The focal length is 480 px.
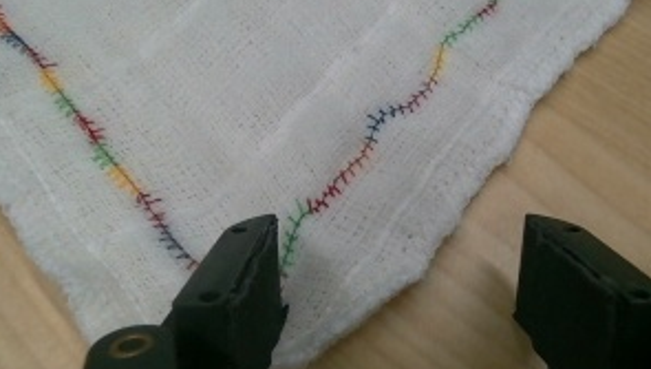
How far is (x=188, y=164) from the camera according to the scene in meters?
0.12

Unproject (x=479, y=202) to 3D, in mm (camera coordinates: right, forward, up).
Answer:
(39, 118, -4)

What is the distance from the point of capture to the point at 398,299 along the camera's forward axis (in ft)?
0.35

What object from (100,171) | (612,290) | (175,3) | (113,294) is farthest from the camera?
(175,3)

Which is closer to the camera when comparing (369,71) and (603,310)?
(603,310)

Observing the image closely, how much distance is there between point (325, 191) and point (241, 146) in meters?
0.03

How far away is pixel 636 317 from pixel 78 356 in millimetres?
109

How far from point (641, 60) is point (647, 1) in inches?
0.98

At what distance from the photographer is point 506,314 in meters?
0.10

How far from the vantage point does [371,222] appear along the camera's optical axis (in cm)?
11.5

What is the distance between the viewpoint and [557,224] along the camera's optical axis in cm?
8.3

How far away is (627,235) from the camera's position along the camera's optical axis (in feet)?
0.36

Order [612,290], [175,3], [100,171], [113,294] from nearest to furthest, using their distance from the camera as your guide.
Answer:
1. [612,290]
2. [113,294]
3. [100,171]
4. [175,3]

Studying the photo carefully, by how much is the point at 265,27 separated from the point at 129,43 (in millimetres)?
41

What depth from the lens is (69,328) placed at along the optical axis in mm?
111

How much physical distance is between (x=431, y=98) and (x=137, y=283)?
8.6 cm

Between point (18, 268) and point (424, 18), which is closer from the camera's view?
point (18, 268)

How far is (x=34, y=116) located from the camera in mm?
139

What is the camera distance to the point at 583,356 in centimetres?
6.7

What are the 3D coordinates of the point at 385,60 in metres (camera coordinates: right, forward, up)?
(0.017, 0.138, 0.035)

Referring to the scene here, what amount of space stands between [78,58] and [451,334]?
5.07 inches

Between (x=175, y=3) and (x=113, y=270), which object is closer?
(x=113, y=270)

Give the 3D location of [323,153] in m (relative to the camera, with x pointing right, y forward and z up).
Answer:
(0.000, 0.125, 0.008)
